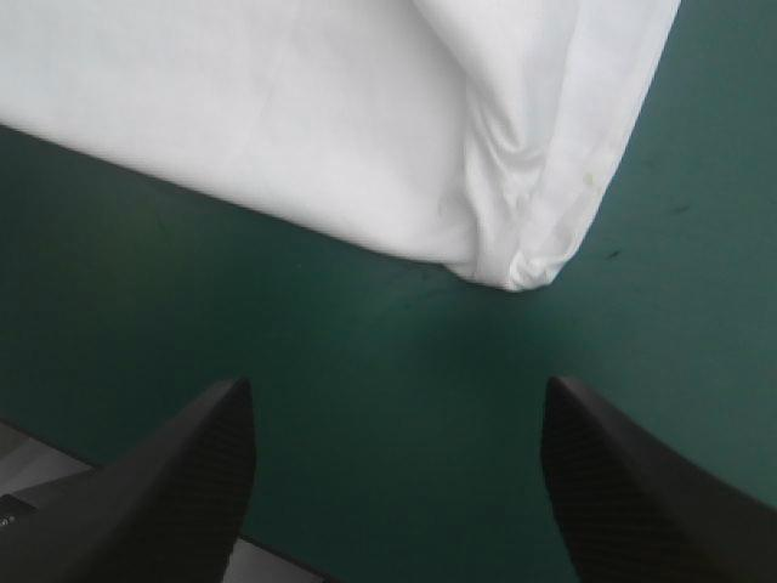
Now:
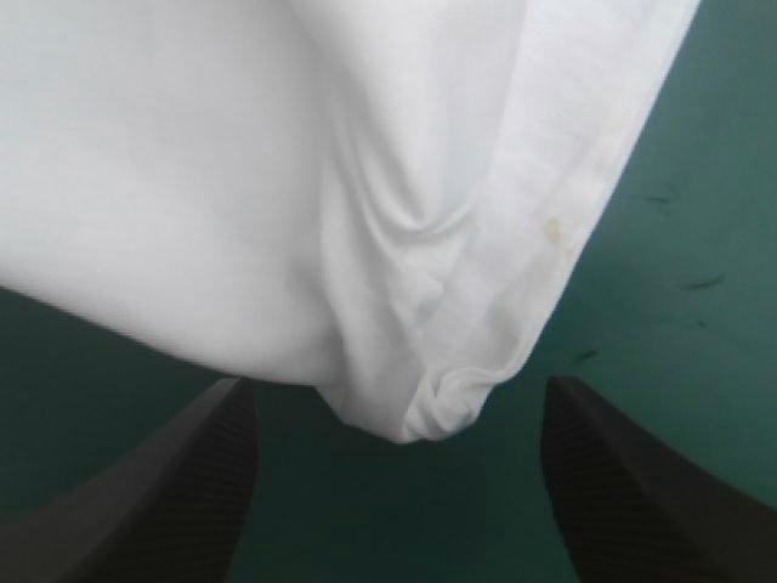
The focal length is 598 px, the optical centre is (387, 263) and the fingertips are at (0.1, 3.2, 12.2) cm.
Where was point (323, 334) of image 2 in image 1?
[465, 229]
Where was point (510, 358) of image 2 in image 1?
[568, 250]
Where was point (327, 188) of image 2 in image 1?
[468, 144]
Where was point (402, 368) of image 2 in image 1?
[509, 234]
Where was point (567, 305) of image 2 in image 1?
[598, 227]
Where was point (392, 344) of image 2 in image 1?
[504, 218]
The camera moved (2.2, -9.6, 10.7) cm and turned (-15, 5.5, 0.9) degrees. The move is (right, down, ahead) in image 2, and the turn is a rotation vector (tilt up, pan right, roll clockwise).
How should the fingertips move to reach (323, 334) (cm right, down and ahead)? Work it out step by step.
Same point in image 1: (465, 229)
Lens distortion: small
Corrected for the turn = (465, 229) rotated by (15, -5.5, -0.9) degrees = (407, 66)
Disparity in y = 66 - 334 = -268 px
Pixels from centre = 66 - 263 = -197 px
Depth = (focal length · move down - pixels from centre · move ahead) / disparity = (598 · (-9.6) - (-197) · 10.7) / (-268) = (-5740.8 - (-2107.9)) / (-268) = -3632.9 / (-268) = 13.6 cm
Right of the camera = (x - centre x) · depth / focal length = (323 - 387) · 13.6 / 598 = -1.5 cm
Down from the camera = (y - centre y) · depth / focal length = (334 - 263) · 13.6 / 598 = 1.6 cm
Offset = (right, down, depth) - fingertips = (-1.5, 1.6, 13.6) - (0.1, 3.2, 12.2) = (-1.6, -1.6, 1.4) cm
Is that point where the fingertips would close? no
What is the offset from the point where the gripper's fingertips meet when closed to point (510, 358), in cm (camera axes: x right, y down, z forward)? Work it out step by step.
Same point in image 1: (568, 250)
Lens distortion: small
Corrected for the turn = (568, 250) rotated by (15, -5.5, -0.9) degrees = (511, 88)
Disparity in y = 88 - 358 = -270 px
Pixels from centre = 88 - 263 = -175 px
Depth = (focal length · move down - pixels from centre · move ahead) / disparity = (598 · (-9.6) - (-175) · 10.7) / (-270) = (-5740.8 - (-1872.5)) / (-270) = -3868.3 / (-270) = 14.3 cm
Right of the camera = (x - centre x) · depth / focal length = (510 - 387) · 14.3 / 598 = 2.9 cm
Down from the camera = (y - centre y) · depth / focal length = (358 - 263) · 14.3 / 598 = 2.3 cm
Offset = (right, down, depth) - fingertips = (2.9, 2.3, 14.3) - (0.1, 3.2, 12.2) = (2.8, -0.9, 2.1) cm
Is that point where the fingertips would close? no
